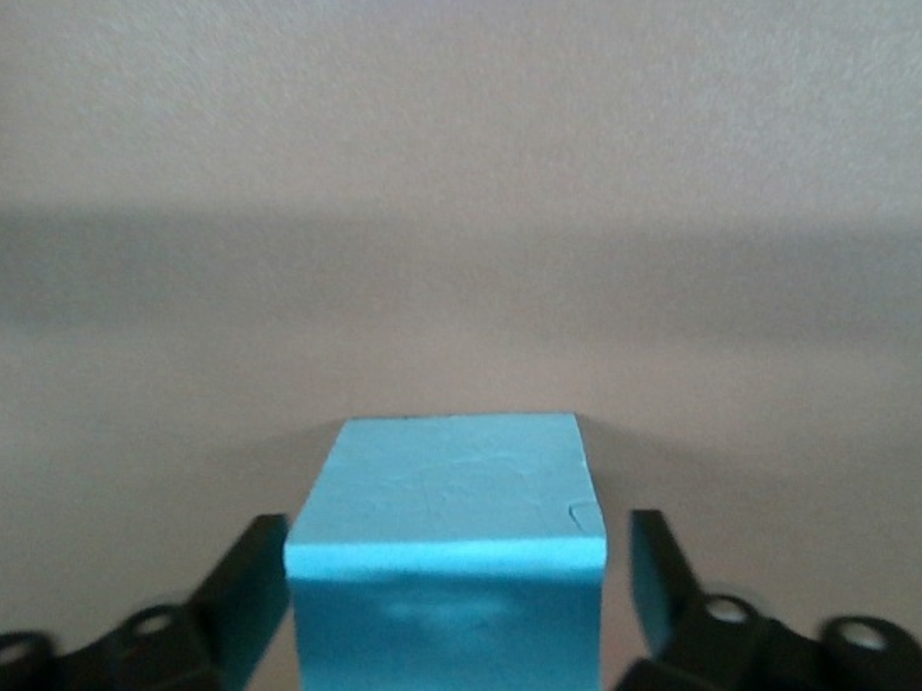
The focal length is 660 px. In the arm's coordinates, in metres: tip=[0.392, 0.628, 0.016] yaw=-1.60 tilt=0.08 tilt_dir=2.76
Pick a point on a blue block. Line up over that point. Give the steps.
Blue block: at (446, 556)
Spot straight below the gripper: (462, 526)
Offset right in the image ~ 0.001 m
Offset up in the image ~ 0.017 m, after correcting for the viewing angle (in raw pixels, the point is below the landing spot)
Image right, in the arm's axes = (cos(yaw), sin(yaw)) = (cos(-1.60), sin(-1.60)) = (-0.029, -1.000)
Image up, in the arm's axes = (-sin(yaw), cos(yaw)) = (1.000, -0.029)
Move = offset right * image right + offset up * image up = 0.001 * (-0.029, -1.000) + 0.017 * (1.000, -0.029) = (0.017, -0.001) m
Goal = tip + move = (0.392, 0.628) + (0.017, -0.001) = (0.409, 0.627) m
Length of the move = sqrt(0.017**2 + (-0.001)**2) = 0.017 m
Lined up before the move (within 0.02 m)? 0.017 < 0.02, so yes
